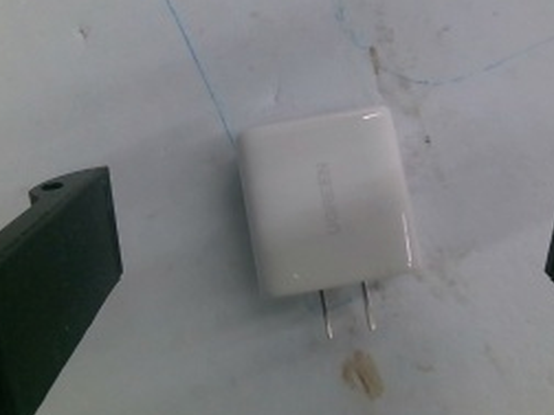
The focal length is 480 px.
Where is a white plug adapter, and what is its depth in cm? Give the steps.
Location: (324, 185)
Opposite edges: (251, 239), (409, 211)
Span in the image = √((409 − 251)² + (239 − 211)²) = 160 px
Physical span ≈ 4.5 cm
Depth = focal length × physical span ÷ span in the image = 480 × 4.5 ÷ 160 = 13.5 cm
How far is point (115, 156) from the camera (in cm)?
16.7
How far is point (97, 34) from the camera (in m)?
0.173
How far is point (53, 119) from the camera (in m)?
0.169
